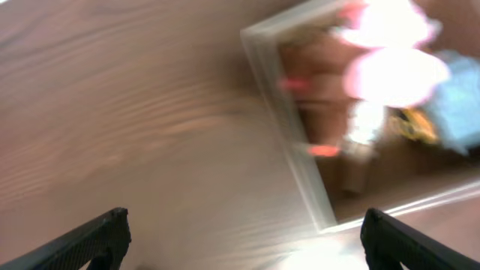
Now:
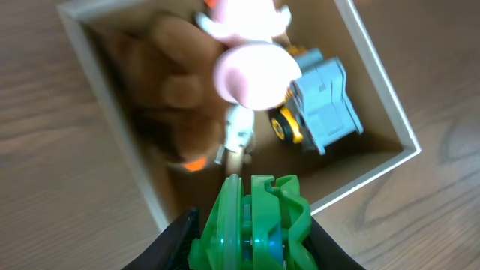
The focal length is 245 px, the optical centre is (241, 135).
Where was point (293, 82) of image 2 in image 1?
[438, 85]
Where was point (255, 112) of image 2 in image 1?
[388, 112]
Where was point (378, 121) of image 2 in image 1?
out of view
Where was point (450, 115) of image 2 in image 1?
out of view
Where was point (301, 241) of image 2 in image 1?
on the gripper
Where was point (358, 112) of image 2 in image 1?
out of view
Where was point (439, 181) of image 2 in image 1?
out of view
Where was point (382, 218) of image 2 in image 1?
out of view
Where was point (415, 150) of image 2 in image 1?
out of view
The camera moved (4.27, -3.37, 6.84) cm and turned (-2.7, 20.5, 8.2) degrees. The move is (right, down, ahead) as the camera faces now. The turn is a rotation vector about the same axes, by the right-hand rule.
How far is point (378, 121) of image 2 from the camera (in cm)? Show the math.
In image 1: out of view, so can't triangulate
Depth ~ 19.7 cm
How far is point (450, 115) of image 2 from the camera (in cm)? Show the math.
In image 1: out of view, so can't triangulate
Depth ~ 31.1 cm
